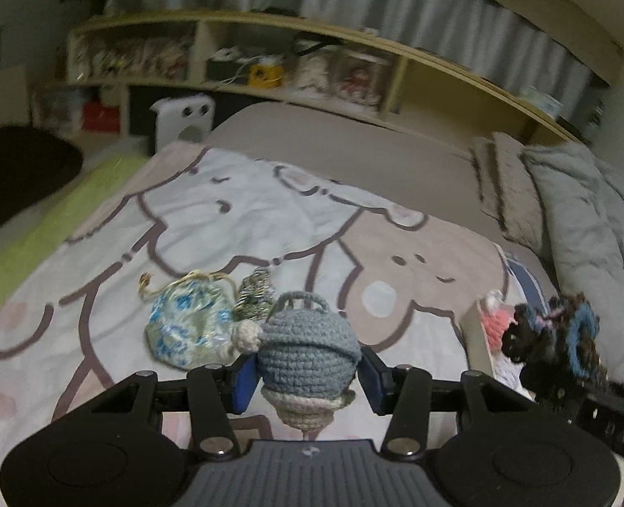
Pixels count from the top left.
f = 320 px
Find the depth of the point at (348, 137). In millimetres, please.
831mm.
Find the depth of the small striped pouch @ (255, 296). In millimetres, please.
291mm.
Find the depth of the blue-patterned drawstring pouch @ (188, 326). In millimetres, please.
264mm.
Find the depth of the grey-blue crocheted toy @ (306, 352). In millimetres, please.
118mm.
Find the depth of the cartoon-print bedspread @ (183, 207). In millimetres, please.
418mm.
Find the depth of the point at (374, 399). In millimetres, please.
103mm.
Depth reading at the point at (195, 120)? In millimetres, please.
927mm.
